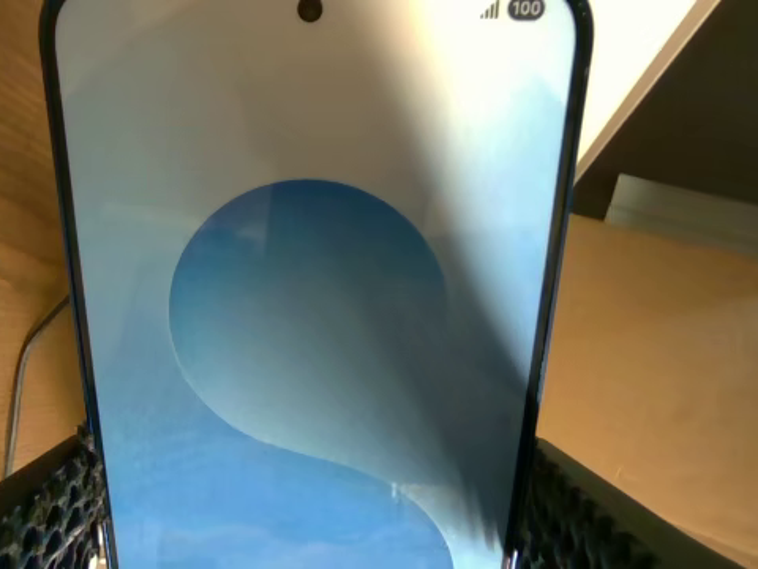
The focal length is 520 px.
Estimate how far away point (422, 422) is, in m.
0.08
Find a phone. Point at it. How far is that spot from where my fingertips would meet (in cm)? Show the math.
Where the fingertips would meet: at (306, 467), depth ~ 9.5 cm
Phone: at (313, 147), depth ~ 7.3 cm
Forward = object depth - fingertip depth = 7.3 - 9.5 = -2.2 cm
Right of the fingertips ~ 0.1 cm
Down from the fingertips ~ -5.3 cm
Distance = sqrt(forward**2 + right**2 + down**2) = sqrt((-2.2)**2 + 0.1**2 + (-5.3)**2) = 5.7 cm
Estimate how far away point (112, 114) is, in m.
0.07
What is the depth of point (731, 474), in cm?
71.0
